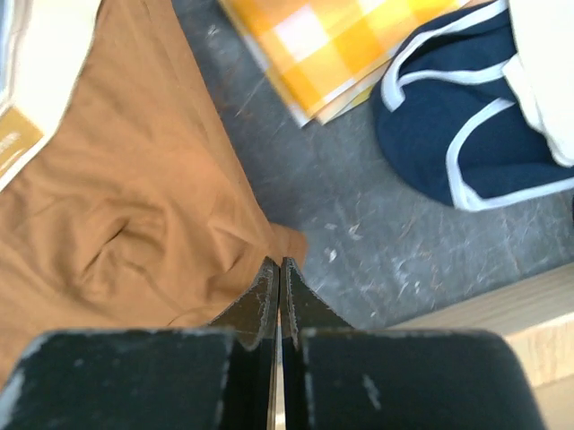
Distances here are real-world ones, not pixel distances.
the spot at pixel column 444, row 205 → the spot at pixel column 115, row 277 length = 24.5 centimeters.
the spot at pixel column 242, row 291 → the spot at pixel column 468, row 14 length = 22.9 centimeters.
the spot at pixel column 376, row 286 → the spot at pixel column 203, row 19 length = 22.4 centimeters.
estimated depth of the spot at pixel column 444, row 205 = 26.3 centimeters.
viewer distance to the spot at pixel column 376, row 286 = 27.6 centimeters.
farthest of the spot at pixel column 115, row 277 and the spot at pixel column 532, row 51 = The spot at pixel column 115, row 277.
